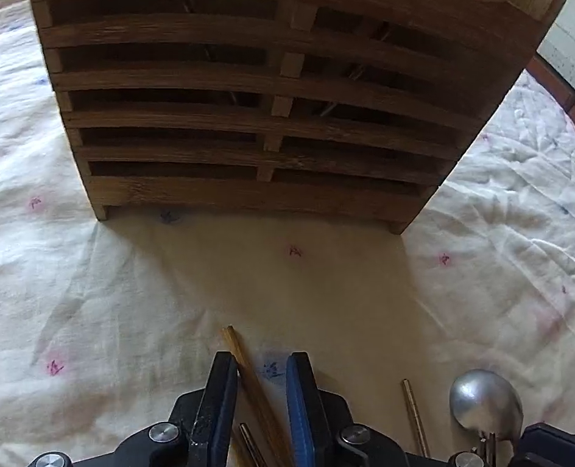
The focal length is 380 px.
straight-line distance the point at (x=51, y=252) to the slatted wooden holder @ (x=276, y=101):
104 millimetres
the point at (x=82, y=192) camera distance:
149 millimetres
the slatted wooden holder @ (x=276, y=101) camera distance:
109 millimetres
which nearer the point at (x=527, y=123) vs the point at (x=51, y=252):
the point at (x=51, y=252)
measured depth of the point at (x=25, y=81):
186 millimetres
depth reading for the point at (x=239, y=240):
152 millimetres
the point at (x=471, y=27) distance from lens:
88 millimetres
